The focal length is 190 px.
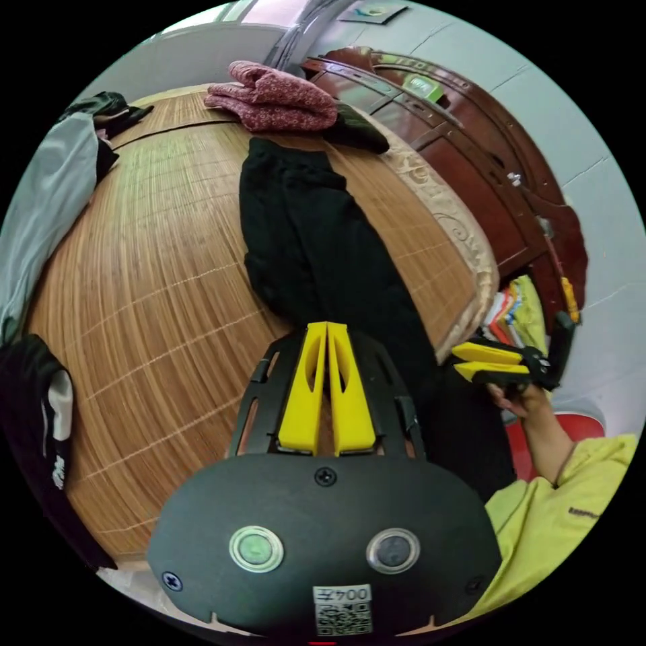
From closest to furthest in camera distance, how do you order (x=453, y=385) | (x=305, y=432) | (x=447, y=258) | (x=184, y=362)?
(x=305, y=432) < (x=184, y=362) < (x=453, y=385) < (x=447, y=258)

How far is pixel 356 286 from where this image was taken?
255 mm

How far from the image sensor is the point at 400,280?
1.006 ft

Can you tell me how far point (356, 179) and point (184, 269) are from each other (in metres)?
0.457

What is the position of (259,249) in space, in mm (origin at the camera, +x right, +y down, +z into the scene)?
(-74, -89, 198)

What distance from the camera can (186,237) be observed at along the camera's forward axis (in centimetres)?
19.0

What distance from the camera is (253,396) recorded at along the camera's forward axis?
0.075m

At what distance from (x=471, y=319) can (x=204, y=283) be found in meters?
0.675

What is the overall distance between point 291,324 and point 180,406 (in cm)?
14.7

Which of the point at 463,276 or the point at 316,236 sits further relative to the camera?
the point at 463,276

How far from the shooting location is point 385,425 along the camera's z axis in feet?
0.213

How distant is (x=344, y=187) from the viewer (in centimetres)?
32.3

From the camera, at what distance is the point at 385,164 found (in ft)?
1.781

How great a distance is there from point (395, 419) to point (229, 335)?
17.5 cm

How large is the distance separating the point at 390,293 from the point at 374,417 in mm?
248

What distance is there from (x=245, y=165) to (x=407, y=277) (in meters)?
0.358

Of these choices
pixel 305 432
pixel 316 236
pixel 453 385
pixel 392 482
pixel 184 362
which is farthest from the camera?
pixel 453 385

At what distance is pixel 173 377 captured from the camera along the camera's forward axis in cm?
14.6

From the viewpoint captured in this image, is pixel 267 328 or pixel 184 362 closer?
pixel 184 362

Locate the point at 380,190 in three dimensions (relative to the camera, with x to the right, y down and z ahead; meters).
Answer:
(0.155, -0.380, 0.431)

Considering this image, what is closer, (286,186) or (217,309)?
(217,309)

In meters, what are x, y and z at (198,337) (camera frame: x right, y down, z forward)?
(-0.128, 0.009, 0.169)

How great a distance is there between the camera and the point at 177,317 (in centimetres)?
16.3
